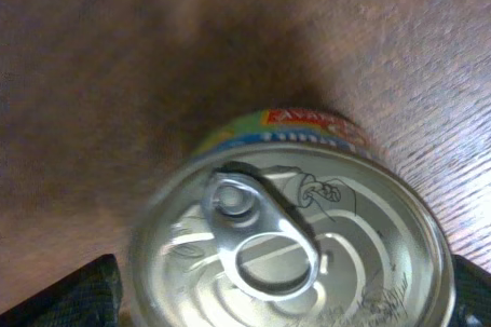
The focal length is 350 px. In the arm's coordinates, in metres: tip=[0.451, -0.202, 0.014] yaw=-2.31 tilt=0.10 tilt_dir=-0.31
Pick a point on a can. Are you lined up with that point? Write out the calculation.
Can: at (286, 220)
Where the gripper would land: (282, 273)
Gap right in the image ≈ 0.001 m
Gap up in the image ≈ 0.024 m
Image right, in the arm's axes = (cos(yaw), sin(yaw)) = (cos(-2.31), sin(-2.31)) = (-0.674, -0.739)
Image up, in the arm's axes = (-sin(yaw), cos(yaw)) = (0.739, -0.674)
Move = gap right · image right + gap up · image up = 0.001 · (-0.674, -0.739) + 0.024 · (0.739, -0.674) = (0.017, -0.017) m
Goal = tip + move = (0.451, -0.202) + (0.017, -0.017) = (0.468, -0.219) m
Length of the move = √(0.017² + (-0.017)²) = 0.024 m
Lined up (within 0.02 m)? 0.024 ≥ 0.02, so no
